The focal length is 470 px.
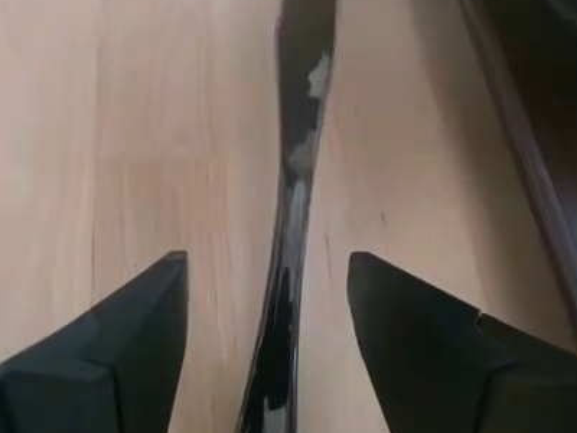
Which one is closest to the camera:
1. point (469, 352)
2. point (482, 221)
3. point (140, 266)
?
point (469, 352)

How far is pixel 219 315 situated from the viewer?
155 millimetres

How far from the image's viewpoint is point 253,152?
0.179 m

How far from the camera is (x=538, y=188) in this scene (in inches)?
7.08

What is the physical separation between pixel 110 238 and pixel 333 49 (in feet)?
0.408

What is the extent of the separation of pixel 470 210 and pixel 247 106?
98 mm

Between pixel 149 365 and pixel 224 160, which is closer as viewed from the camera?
pixel 149 365

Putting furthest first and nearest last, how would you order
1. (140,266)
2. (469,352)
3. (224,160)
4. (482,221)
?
(482,221)
(224,160)
(140,266)
(469,352)

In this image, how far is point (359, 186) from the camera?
0.611ft

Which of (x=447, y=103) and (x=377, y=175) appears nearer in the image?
(x=377, y=175)

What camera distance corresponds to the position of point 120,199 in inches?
6.26

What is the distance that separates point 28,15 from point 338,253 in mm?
153

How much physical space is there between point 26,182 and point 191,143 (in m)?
0.060

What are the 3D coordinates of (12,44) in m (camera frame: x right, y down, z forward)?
(-0.106, -0.067, 0.167)

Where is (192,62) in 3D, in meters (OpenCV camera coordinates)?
(-0.039, -0.062, 0.185)

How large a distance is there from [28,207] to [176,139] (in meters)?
0.058

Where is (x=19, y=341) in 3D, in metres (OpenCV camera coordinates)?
(-0.082, 0.038, 0.136)

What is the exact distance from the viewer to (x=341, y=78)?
20.2 cm

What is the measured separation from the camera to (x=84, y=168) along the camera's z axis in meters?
0.159

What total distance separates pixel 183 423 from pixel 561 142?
19.4 cm

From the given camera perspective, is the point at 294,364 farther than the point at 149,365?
Yes

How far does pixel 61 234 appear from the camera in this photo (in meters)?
0.149

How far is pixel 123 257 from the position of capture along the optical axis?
0.153 meters
